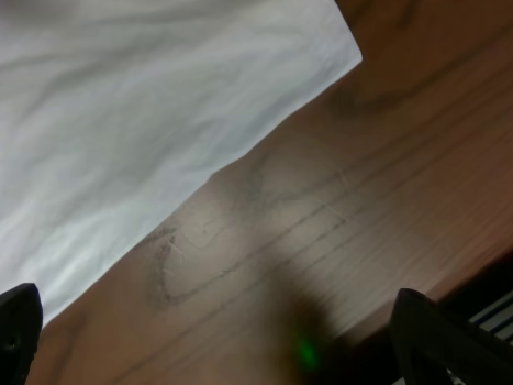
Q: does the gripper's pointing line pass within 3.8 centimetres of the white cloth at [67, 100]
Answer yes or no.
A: no
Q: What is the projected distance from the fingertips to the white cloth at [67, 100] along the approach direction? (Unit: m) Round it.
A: 0.11 metres
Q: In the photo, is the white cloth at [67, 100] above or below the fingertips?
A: above
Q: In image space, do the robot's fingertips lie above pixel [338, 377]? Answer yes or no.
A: yes
